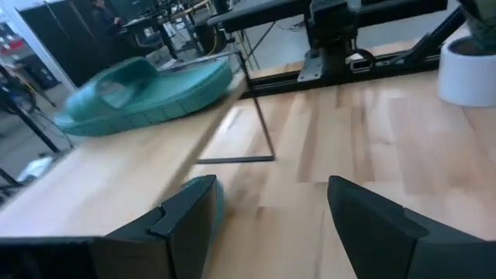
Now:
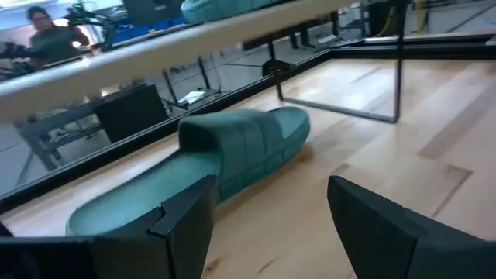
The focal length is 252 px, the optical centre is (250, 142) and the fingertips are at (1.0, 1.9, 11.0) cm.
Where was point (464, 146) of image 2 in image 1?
[317, 164]
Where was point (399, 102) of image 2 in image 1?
[269, 139]
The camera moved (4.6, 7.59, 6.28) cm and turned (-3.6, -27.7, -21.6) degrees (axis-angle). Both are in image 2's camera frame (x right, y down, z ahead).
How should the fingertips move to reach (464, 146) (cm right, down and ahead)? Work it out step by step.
In image 1: (317, 164)
Lens distortion: small
With the camera's turn undone = (317, 164) rotated by (3.6, 27.7, 21.6) degrees = (461, 209)
Shift in y = 209 - 146 = 63 px
Pixels from centre = 209 - 142 = 67 px
Depth = (focal length × move down - pixels from centre × move ahead) / shift = (252 × 7.59 - 67 × 6.28) / 63 = (1912.68 - 420.76) / 63 = 1491.92 / 63 = 23.7 cm
Right of the camera ≈ 20.5 cm
Down from the camera ≈ 0.4 cm
From the fingertips = (right, down, depth) - fingertips = (20.5, 0.4, 23.7) - (1.0, 1.9, 11.0) = (19.5, -1.5, 12.7) cm
Between the fingers? no
